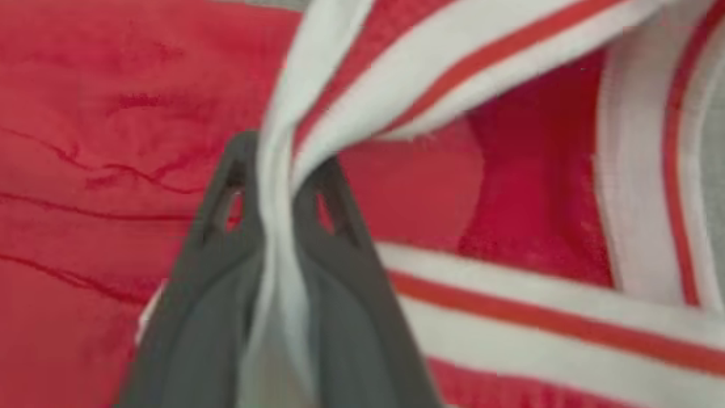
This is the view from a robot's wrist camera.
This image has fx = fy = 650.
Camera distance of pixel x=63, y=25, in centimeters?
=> 19cm
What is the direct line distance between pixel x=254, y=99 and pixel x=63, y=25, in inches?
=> 3in
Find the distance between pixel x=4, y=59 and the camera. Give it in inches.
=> 8in
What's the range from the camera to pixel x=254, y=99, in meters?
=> 0.19m
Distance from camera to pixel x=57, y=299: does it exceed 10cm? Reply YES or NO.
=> YES
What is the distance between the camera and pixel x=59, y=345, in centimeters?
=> 18cm
